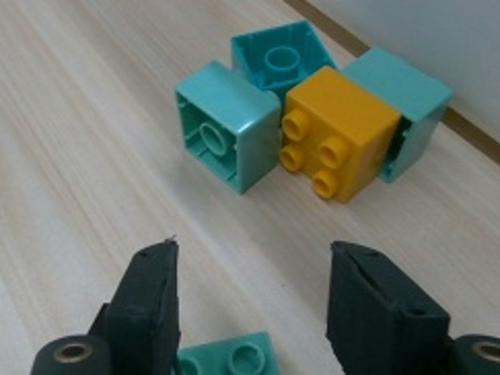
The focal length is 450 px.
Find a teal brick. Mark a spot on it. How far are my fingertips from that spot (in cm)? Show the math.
Where the fingertips would meet: pixel (250, 273), depth ≈ 11.2 cm
Teal brick: pixel (229, 112), depth ≈ 14.1 cm
Forward = object depth - fingertip depth = 14.1 - 11.2 = 2.9 cm
Right of the fingertips ≈ -0.4 cm
Down from the fingertips ≈ -4.9 cm
Straight-line distance = √(forward² + right² + down²) = √(2.9² + (-0.4)² + (-4.9)²) = 5.7 cm
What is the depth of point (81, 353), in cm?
6.9
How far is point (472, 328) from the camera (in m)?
0.134
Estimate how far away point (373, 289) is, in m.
0.080
